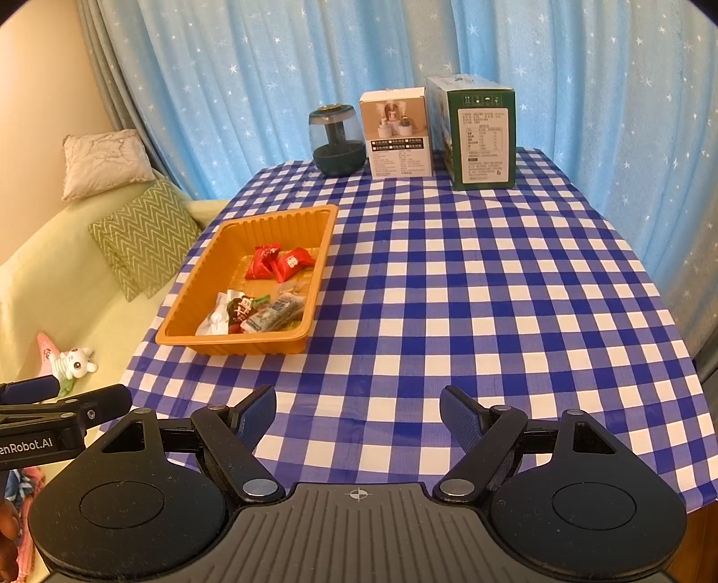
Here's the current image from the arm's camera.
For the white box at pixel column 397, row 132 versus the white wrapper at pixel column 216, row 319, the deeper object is the white box.
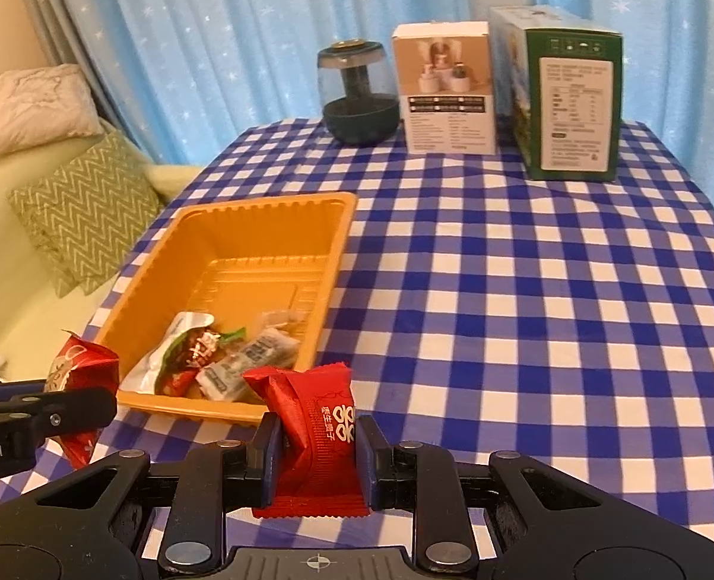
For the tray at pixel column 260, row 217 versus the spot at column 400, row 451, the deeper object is the tray at pixel column 260, row 217.
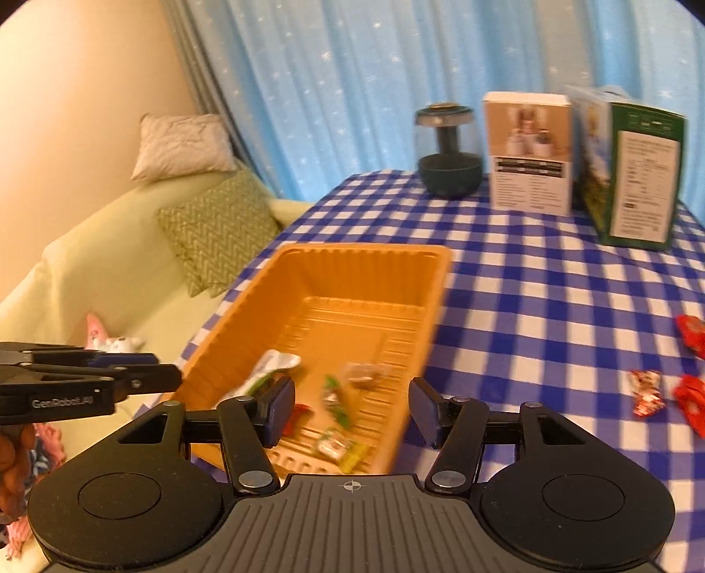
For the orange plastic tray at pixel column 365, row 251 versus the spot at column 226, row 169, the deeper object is the spot at column 226, row 169.
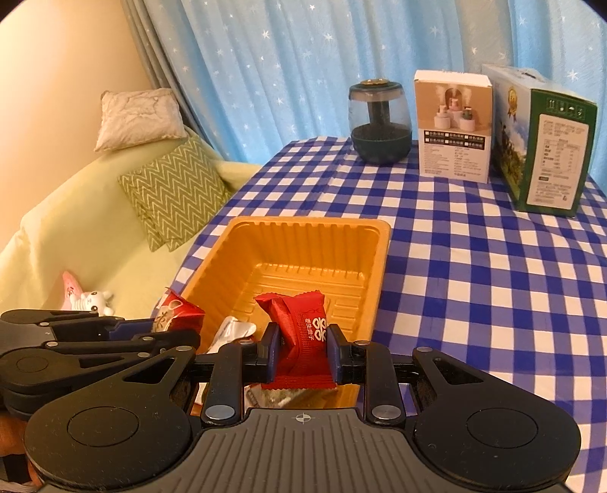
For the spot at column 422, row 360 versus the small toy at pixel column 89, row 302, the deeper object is the small toy at pixel column 89, row 302.
